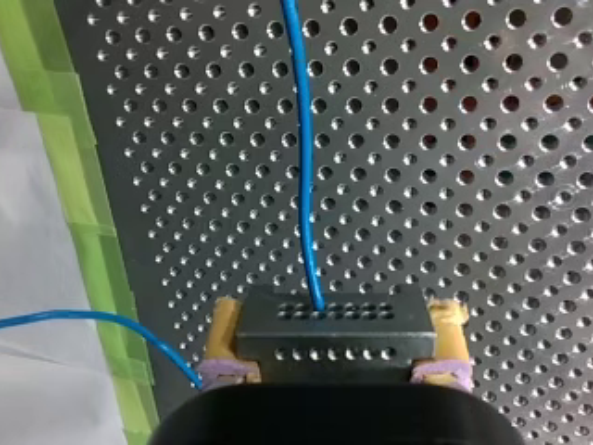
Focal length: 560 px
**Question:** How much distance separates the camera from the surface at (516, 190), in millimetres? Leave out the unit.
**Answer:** 296

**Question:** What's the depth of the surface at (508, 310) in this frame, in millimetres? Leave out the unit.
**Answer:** 333

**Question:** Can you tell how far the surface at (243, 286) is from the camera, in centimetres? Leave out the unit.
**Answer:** 39.5

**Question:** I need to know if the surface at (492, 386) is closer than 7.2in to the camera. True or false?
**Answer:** False

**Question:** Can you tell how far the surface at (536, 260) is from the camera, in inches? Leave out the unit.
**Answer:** 12.3

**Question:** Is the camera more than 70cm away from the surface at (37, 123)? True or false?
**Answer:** False

